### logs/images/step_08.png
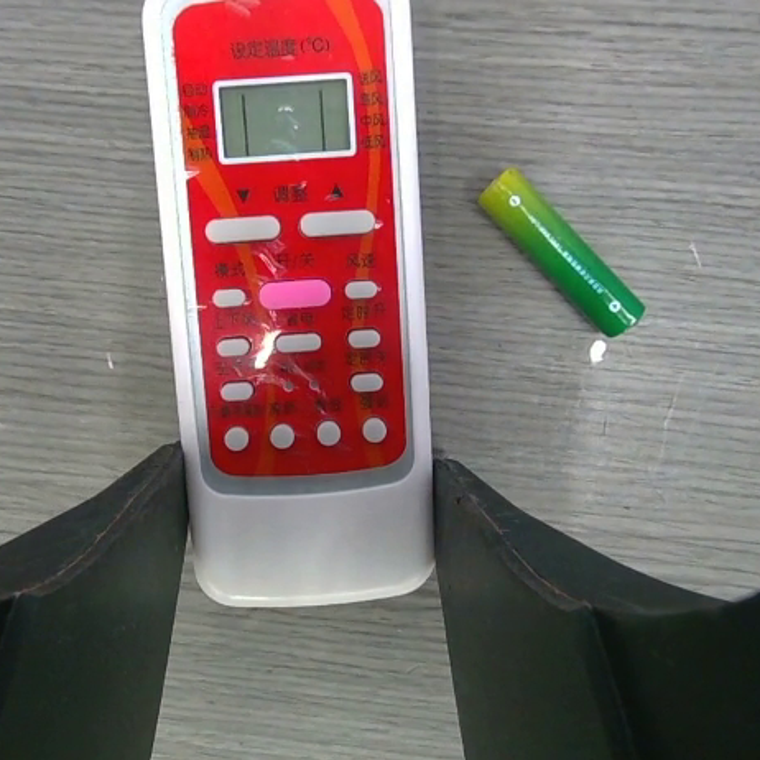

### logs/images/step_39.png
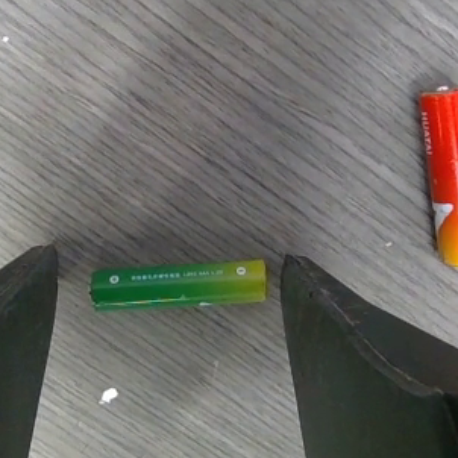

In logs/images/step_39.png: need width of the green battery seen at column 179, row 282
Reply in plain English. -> The real width of the green battery seen at column 179, row 282 is roughly 1.0 cm.
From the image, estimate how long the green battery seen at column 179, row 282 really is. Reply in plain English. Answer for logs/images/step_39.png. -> The physical length of the green battery seen at column 179, row 282 comes to roughly 4.4 cm.
